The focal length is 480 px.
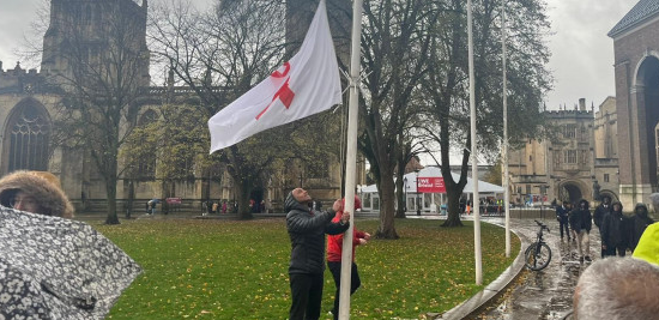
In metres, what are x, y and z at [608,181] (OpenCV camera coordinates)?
(42.15, 3.25, 70.14)

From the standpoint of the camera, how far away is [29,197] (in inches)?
111

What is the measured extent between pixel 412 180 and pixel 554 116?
4496cm

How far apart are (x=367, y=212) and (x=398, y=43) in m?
34.7

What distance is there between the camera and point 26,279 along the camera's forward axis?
1.67 meters

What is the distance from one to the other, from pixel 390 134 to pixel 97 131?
2536 cm

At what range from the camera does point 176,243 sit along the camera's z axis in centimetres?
1784

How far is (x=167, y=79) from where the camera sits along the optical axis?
100 feet

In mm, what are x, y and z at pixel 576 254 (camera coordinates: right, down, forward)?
(8547, 3266, 15997)

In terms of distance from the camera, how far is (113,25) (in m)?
33.6

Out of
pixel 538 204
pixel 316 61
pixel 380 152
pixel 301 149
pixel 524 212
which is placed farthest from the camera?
pixel 538 204

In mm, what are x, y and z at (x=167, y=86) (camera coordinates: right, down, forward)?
(-11605, -5227, 34876)

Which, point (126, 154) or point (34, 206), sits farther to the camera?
point (126, 154)

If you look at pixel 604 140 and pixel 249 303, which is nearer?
pixel 249 303

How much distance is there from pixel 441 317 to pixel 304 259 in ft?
11.0

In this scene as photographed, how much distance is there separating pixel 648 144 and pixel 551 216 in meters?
9.76

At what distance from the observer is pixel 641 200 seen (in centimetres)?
3585

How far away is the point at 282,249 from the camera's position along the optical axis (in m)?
16.2

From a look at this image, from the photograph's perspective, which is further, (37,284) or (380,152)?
(380,152)

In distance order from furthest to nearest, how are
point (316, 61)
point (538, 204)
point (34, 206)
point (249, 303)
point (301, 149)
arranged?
1. point (538, 204)
2. point (301, 149)
3. point (249, 303)
4. point (316, 61)
5. point (34, 206)

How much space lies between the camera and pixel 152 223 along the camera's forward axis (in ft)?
103

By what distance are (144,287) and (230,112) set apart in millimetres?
5640

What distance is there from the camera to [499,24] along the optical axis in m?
23.8
